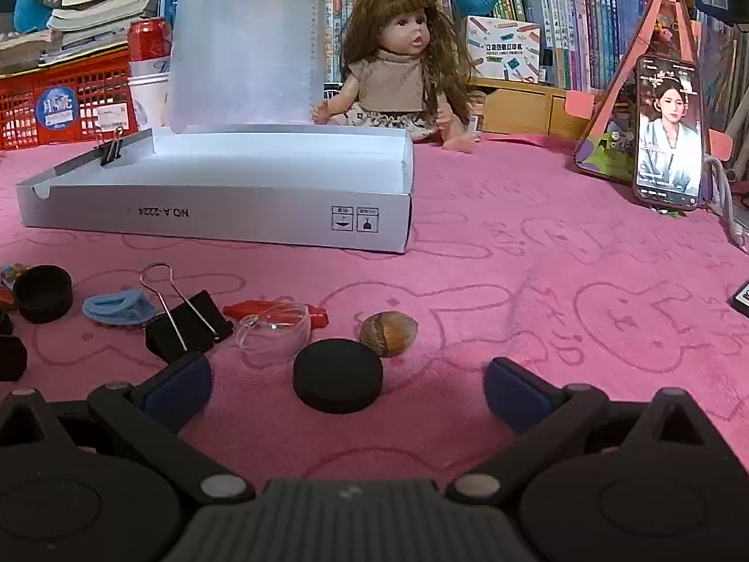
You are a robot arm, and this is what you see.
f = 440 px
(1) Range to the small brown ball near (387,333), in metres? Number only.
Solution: 0.166
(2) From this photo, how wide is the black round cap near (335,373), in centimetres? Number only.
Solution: 3.2
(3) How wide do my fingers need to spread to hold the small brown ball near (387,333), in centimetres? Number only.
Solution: 2.0
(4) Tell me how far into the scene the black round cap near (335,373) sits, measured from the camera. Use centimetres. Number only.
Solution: 15.4
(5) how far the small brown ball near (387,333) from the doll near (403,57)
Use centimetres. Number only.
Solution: 45.7
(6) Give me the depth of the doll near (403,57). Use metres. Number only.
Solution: 0.519
